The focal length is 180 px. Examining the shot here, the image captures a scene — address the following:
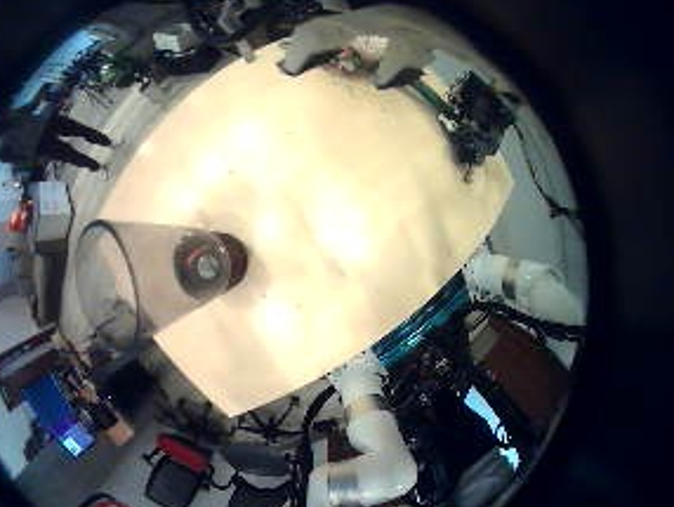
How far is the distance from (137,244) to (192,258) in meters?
0.067

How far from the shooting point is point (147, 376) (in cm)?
73.3

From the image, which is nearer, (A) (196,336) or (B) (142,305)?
(B) (142,305)

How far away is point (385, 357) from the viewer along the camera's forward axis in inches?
17.38

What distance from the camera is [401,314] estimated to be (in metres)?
0.377

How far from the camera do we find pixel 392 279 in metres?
0.368

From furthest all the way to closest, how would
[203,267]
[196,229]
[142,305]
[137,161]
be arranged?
[137,161] → [196,229] → [203,267] → [142,305]

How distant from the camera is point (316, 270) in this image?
33.8 cm

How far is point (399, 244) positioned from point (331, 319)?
8.03 inches

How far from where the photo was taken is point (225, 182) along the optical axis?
297mm

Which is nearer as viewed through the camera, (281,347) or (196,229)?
(196,229)

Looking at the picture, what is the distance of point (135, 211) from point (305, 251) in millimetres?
440

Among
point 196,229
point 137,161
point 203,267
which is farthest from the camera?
point 137,161

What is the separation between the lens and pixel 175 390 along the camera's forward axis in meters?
0.818

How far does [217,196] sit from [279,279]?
0.211 m

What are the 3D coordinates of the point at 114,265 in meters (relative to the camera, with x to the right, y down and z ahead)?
(-0.180, -0.002, 0.069)

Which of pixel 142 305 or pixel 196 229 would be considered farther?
pixel 196 229

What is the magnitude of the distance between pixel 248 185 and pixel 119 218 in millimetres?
392

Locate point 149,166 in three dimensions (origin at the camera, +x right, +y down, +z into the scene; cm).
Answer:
(-41.7, -25.2, 25.1)

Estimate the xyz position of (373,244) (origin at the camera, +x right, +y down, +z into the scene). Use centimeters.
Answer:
(7.1, -1.9, 35.8)

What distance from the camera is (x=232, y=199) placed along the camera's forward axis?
30.2 cm

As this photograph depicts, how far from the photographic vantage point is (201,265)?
0.153 metres

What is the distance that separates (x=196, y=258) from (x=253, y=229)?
0.172 metres
